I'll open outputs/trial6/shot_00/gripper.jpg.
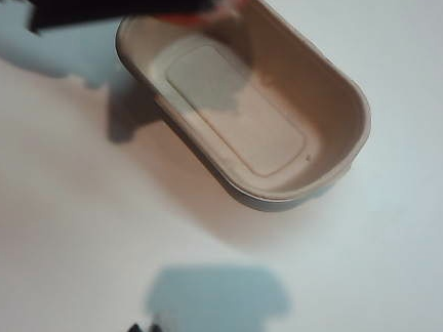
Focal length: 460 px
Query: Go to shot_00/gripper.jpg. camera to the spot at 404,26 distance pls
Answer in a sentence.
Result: The spot at 404,26 appears at a camera distance of 40.6 centimeters.
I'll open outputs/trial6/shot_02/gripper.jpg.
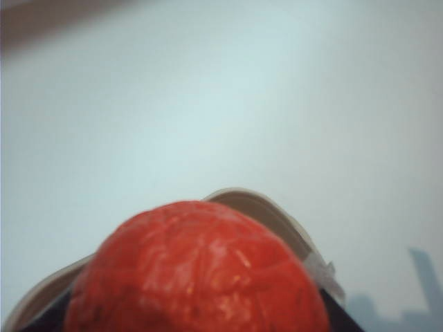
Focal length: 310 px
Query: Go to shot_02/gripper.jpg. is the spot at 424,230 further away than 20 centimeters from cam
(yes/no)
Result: Yes
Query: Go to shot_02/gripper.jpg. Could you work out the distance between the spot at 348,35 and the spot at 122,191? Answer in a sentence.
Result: Measured in 3D, the distance from the spot at 348,35 to the spot at 122,191 is 46.3 centimeters.
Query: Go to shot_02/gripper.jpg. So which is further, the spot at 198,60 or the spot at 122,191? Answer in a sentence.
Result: Between the spot at 198,60 and the spot at 122,191, the greater distance from the camera belongs to the spot at 198,60.
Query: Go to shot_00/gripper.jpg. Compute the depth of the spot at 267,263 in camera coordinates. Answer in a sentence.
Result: From the look of it, the spot at 267,263 is 32.4 centimeters from the camera.
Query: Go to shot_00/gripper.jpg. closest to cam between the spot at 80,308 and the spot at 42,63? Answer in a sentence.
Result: Between the spot at 80,308 and the spot at 42,63, the one more in the foreground is the spot at 80,308.
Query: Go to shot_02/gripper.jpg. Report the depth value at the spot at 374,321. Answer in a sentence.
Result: The distance between the lens and the spot at 374,321 is 25.0 centimeters.
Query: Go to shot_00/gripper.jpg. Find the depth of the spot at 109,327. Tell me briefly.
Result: The camera depth at the spot at 109,327 is 30.3 centimeters.
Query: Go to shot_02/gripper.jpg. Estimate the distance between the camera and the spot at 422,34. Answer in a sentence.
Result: The spot at 422,34 appears at a camera distance of 61.0 centimeters.
